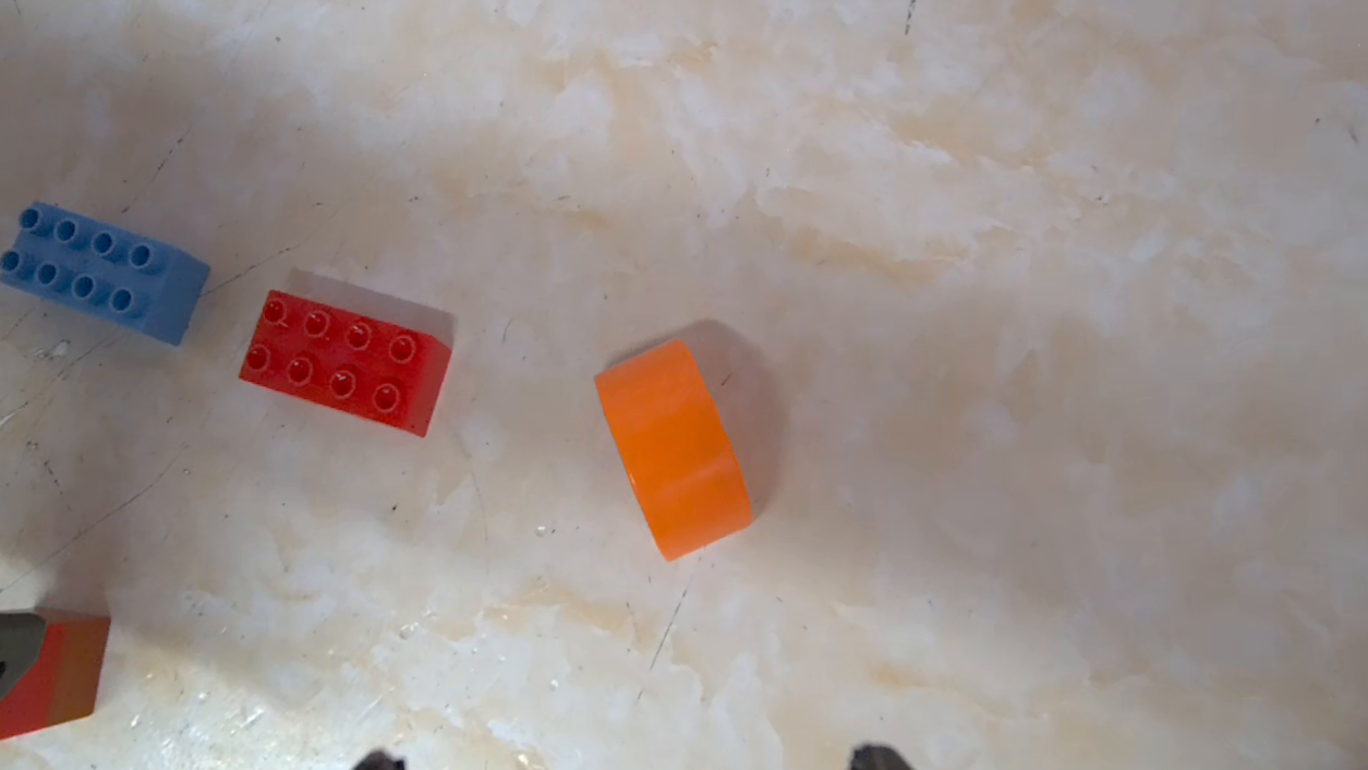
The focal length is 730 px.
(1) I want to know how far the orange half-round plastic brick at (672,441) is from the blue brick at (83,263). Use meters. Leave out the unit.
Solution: 0.228
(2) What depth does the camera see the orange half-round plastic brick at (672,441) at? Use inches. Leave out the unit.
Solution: 8.8
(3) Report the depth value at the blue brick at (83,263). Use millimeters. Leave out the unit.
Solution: 271
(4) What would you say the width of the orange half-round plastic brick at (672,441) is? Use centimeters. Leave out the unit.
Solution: 3.2
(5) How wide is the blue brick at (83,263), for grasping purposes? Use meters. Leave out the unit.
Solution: 0.031
